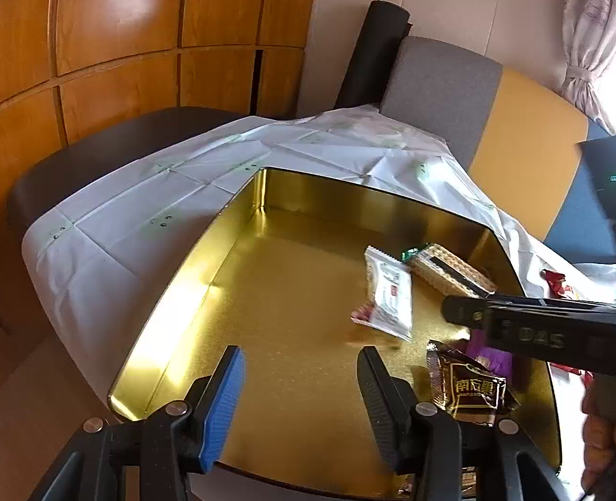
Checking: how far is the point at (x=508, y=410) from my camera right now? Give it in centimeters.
Its depth is about 14.3cm.

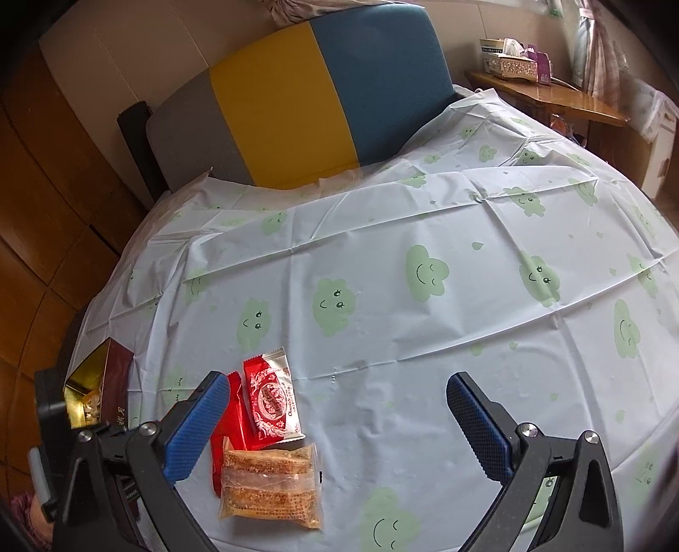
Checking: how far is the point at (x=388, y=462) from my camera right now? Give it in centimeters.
Its depth is about 16.4cm.

